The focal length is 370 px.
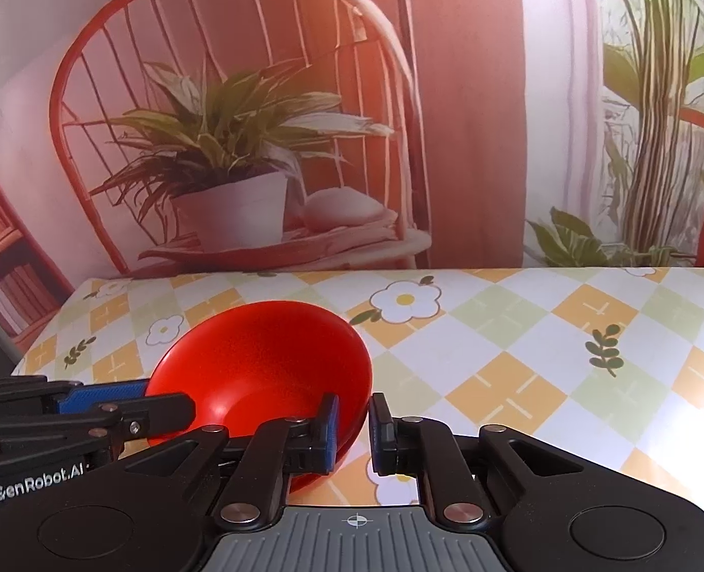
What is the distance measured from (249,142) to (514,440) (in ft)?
1.230

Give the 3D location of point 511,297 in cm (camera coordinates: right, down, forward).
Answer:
(12.6, 0.8, 28.3)

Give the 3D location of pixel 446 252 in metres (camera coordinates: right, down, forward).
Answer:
(0.113, -0.041, 0.447)

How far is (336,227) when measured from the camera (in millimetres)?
437

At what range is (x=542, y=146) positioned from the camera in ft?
1.154

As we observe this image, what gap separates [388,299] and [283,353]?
0.433ft

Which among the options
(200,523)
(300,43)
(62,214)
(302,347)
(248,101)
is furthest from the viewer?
(62,214)

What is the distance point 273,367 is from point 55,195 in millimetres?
422

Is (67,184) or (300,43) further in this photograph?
(67,184)

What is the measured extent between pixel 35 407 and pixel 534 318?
0.319 metres

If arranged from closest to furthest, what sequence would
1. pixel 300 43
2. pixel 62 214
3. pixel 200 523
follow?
pixel 200 523 → pixel 300 43 → pixel 62 214

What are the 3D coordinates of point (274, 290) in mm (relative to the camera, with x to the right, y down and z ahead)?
(-72, 3, 351)

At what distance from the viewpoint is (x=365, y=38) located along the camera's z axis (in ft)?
0.961

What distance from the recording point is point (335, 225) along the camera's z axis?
1.430 feet

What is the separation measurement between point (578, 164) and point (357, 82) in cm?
25.4

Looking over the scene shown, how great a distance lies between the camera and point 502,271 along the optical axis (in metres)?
0.318

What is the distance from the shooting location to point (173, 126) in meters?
0.345

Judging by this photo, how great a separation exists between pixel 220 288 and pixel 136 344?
0.103 m

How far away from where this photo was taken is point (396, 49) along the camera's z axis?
0.298 metres

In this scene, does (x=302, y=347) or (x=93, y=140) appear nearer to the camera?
(x=302, y=347)

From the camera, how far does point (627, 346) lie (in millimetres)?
218

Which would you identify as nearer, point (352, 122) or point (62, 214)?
point (352, 122)

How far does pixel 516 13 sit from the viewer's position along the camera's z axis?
26.2 centimetres
